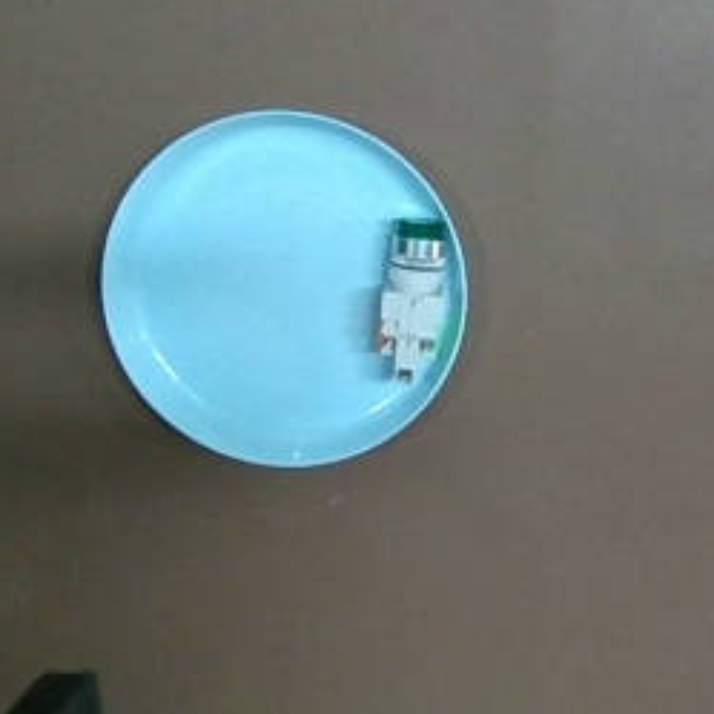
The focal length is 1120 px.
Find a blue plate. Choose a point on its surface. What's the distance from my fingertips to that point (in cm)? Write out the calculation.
Where the fingertips would meet: at (435, 693), depth ≈ 16.4 cm
Blue plate: at (245, 262), depth ≈ 57.6 cm
Forward = object depth - fingertip depth = 57.6 - 16.4 = 41.2 cm
Right of the fingertips ≈ -12.4 cm
Down from the fingertips ≈ -6.8 cm
Distance = sqrt(forward^2 + right^2 + down^2) = sqrt(41.2^2 + (-12.4)^2 + (-6.8)^2) = 43.6 cm
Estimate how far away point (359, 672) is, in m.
0.622
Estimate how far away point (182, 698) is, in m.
0.624
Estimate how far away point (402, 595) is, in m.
0.614
